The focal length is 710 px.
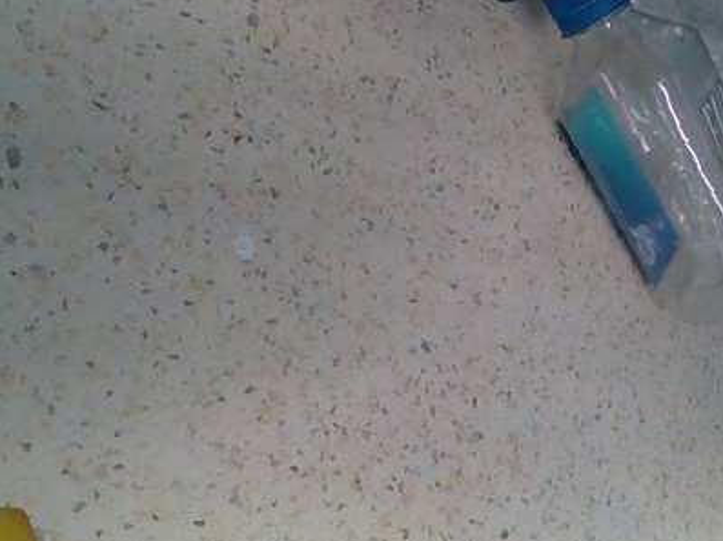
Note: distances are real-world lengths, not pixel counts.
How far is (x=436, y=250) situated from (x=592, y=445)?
0.108 meters

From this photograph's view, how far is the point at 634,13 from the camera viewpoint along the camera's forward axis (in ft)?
0.918

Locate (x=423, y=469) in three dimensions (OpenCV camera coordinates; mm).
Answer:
(20, 65, 230)

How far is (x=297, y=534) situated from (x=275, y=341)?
55mm

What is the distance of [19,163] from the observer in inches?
6.78

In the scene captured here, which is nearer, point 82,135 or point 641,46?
point 82,135

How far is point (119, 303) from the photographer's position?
18.1 centimetres

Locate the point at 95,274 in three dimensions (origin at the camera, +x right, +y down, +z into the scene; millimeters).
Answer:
(-66, 1, 179)

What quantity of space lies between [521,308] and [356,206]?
8.2 centimetres

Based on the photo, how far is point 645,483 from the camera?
0.301 m

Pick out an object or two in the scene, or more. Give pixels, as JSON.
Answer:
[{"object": "clear bottle", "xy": [671, 163]}]

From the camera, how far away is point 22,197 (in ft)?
0.563

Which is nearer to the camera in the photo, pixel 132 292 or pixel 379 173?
pixel 132 292

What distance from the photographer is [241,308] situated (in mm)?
201

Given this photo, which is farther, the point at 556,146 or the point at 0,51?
the point at 556,146

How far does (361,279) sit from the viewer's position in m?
0.228

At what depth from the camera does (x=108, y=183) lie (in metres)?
0.184

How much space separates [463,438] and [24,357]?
142mm
